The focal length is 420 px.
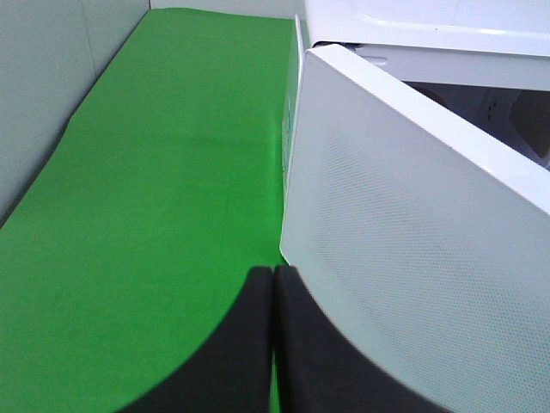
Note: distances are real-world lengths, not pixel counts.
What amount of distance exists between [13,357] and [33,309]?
51 millimetres

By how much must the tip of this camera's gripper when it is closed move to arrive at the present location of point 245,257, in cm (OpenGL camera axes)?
(-3.2, -4.8, -36.6)

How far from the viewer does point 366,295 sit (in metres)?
0.344

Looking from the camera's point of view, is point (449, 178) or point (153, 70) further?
point (153, 70)

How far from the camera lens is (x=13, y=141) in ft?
1.802

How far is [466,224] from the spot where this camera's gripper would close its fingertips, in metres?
0.159

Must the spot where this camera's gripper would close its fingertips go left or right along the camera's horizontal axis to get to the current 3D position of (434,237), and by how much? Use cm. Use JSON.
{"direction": "right", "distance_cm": 9.9}

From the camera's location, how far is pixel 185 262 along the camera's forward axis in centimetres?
47.8

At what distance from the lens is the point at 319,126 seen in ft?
1.107

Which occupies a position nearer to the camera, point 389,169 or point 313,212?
point 389,169

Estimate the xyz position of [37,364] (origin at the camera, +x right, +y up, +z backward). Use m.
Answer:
(-0.211, -0.158, -0.383)

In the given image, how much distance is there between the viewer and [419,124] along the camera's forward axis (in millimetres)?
248

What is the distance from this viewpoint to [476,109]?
596 millimetres

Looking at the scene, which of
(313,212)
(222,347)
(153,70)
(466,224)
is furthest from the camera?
(153,70)

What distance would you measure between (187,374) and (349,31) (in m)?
0.331

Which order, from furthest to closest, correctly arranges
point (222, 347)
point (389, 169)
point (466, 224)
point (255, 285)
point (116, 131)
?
point (116, 131) > point (389, 169) > point (466, 224) > point (255, 285) > point (222, 347)

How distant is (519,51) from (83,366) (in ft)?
1.491

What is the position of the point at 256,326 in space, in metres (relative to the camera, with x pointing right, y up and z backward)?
(-0.003, -0.028, -0.085)

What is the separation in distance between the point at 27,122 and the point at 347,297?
1.586ft

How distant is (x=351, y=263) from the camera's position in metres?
0.351

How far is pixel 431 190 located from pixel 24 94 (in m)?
0.545

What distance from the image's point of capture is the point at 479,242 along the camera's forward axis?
0.233 m

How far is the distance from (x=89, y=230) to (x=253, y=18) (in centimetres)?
73.8

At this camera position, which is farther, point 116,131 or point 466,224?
point 116,131

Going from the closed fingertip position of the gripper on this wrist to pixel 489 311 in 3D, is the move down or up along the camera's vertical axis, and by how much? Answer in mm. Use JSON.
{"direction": "down", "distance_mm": 38}

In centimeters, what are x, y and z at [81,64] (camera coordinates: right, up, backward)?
(-32.8, 21.0, -73.1)

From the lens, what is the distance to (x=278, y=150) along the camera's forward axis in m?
0.644
